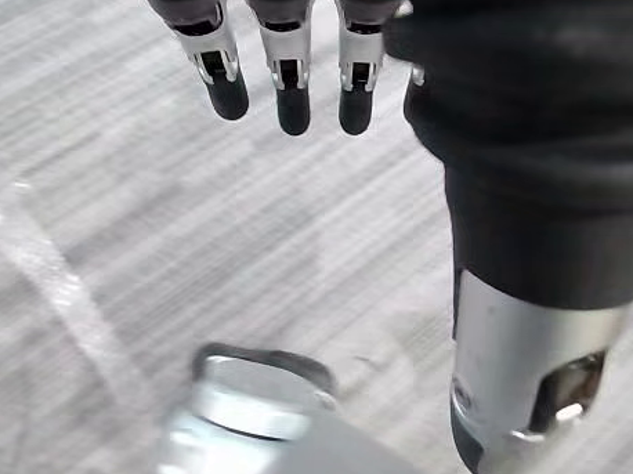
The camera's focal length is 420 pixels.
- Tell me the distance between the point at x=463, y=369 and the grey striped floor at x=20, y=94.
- About 701mm, straight-line.
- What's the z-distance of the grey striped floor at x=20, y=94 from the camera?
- The grey striped floor at x=20, y=94 sits about 591mm away.
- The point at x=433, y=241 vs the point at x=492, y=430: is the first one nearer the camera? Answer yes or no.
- No.
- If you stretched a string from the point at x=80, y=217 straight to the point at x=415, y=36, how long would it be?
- 604mm
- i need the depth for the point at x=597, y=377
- That's 78mm.
